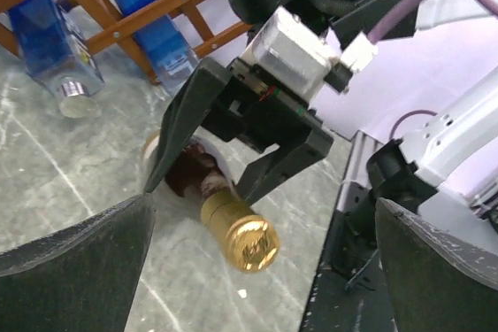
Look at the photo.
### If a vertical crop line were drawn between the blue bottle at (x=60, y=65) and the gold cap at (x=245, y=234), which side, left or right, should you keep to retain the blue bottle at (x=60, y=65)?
left

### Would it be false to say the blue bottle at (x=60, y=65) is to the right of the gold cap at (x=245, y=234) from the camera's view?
yes

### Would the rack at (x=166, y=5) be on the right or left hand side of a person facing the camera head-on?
right

